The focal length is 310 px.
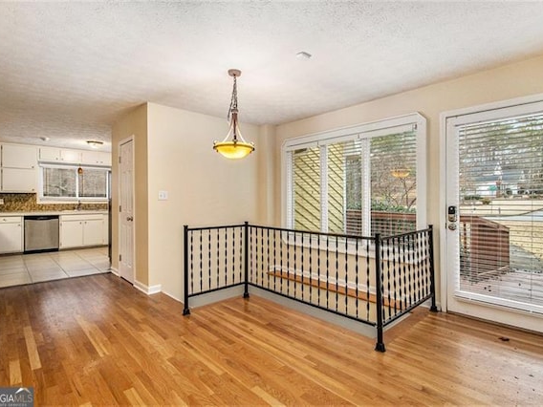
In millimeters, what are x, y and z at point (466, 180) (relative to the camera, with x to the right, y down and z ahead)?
(2014, -241, 3085)

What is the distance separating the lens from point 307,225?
4759 millimetres

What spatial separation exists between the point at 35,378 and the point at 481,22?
156 inches

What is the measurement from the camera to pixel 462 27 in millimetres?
2211

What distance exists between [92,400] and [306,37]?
2.85m

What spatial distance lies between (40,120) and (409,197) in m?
5.50

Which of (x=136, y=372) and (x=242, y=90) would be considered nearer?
(x=136, y=372)

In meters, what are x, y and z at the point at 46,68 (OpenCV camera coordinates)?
(-2.10, -1.27, 2.92)

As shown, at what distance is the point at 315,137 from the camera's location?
4.56m

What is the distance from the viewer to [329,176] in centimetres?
444

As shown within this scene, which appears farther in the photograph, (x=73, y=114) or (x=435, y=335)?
(x=73, y=114)

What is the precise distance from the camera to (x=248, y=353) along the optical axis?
241 centimetres

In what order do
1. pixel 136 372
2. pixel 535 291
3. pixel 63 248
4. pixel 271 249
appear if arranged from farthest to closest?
1. pixel 63 248
2. pixel 271 249
3. pixel 535 291
4. pixel 136 372

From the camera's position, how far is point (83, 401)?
1.87 m

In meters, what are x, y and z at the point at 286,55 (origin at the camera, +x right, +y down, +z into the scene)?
(0.13, -1.28, 2.64)

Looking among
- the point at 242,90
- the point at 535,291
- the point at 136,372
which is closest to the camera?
the point at 136,372

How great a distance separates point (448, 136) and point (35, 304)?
4967 mm

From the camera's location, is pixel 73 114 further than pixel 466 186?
Yes

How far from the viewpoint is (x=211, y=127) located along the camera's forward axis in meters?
4.64

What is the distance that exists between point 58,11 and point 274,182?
3608 mm

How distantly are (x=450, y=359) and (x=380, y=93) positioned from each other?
2805 millimetres

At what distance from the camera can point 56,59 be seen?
2.74 meters

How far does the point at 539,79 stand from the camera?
104 inches
